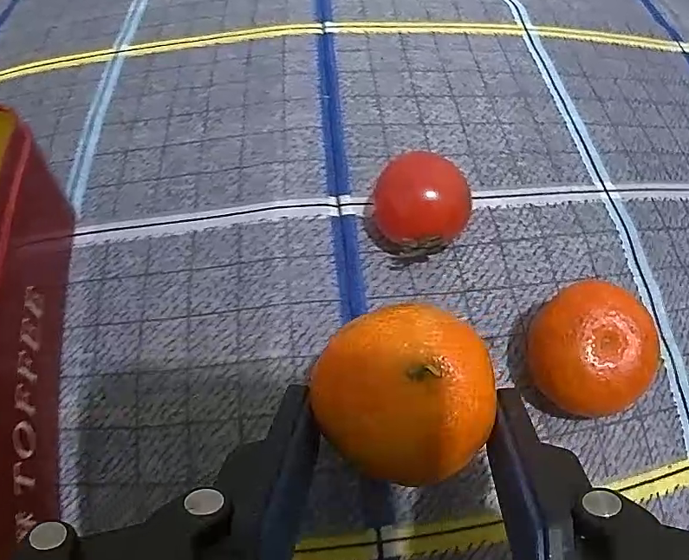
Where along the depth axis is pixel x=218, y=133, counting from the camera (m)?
About 0.199m

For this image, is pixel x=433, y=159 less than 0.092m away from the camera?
No

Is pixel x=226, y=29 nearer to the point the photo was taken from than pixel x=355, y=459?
No

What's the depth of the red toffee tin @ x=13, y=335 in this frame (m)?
About 0.124m

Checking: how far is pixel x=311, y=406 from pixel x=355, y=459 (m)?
About 0.015m

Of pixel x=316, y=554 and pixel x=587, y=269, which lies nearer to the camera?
Pixel x=316, y=554

